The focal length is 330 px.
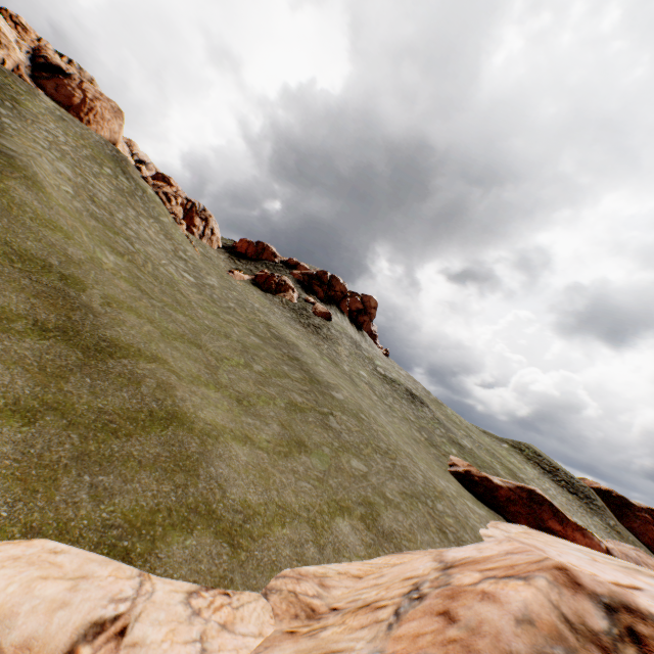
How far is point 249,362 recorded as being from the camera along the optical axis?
19.2 m

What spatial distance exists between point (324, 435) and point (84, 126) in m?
43.2

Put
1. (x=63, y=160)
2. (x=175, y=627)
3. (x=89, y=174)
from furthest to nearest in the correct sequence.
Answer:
1. (x=89, y=174)
2. (x=63, y=160)
3. (x=175, y=627)

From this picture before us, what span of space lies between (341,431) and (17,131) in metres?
27.3

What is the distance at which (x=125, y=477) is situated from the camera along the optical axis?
751 centimetres

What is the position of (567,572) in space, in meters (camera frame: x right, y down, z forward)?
(3.76, 3.84, 5.11)

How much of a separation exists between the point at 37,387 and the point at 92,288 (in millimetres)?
5915

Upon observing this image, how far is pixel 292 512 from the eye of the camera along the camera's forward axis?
1014 centimetres

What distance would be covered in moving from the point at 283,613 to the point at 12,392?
25.5 feet

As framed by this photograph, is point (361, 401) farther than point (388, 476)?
Yes

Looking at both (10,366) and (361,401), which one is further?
(361,401)

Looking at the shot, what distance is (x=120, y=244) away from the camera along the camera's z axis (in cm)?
1942

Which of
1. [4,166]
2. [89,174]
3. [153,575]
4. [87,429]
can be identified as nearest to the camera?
[153,575]

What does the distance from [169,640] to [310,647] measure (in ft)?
7.20

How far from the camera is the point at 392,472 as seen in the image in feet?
56.5

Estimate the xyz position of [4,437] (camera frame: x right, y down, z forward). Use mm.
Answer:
(-6609, 2273, 6703)

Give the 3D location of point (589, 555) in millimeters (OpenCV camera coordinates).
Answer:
(5843, 5091, 7289)

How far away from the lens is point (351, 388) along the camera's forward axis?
92.4 feet

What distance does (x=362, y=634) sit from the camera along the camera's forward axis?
5355mm

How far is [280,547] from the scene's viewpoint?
862 centimetres

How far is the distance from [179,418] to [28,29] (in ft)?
247

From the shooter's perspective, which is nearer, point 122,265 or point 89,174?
point 122,265

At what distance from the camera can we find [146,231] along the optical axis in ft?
86.6
